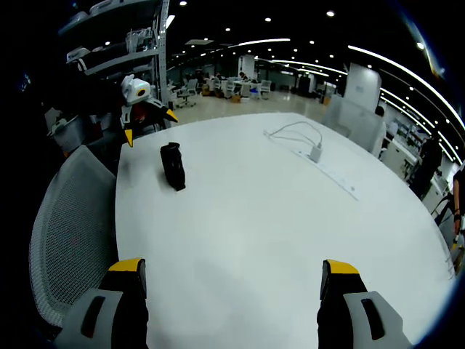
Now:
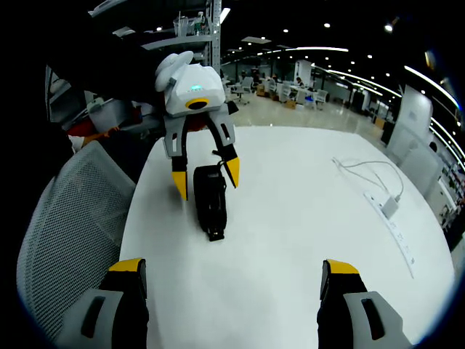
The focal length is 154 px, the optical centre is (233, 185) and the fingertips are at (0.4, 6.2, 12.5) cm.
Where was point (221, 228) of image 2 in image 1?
[184, 183]
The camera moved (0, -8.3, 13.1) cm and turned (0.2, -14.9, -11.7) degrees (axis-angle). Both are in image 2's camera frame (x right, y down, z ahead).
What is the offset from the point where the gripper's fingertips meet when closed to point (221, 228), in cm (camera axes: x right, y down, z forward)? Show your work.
Match in image 1: (184, 183)
Lens distortion: small
Without the rotation = (184, 183) rotated by (-0.2, 14.9, 11.7) degrees = (227, 178)
Disparity in y = 178 - 228 = -50 px
Pixels from centre = 178 - 185 = -7 px
Depth = (focal length * move down - pixels from centre * move ahead) / disparity = (154 * (-8.3) - (-7) * 13.1) / (-50) = (-1278.2 - (-91.7)) / (-50) = -1186.5 / (-50) = 23.7 cm
Right of the camera: about -2.0 cm
Down from the camera: about 6.9 cm
From the fingertips = (right, down, depth) - fingertips = (-2.0, 6.9, 23.7) - (0.4, 6.2, 12.5) = (-2.4, 0.7, 11.2) cm
If I closed now, would that point be between the fingertips? no
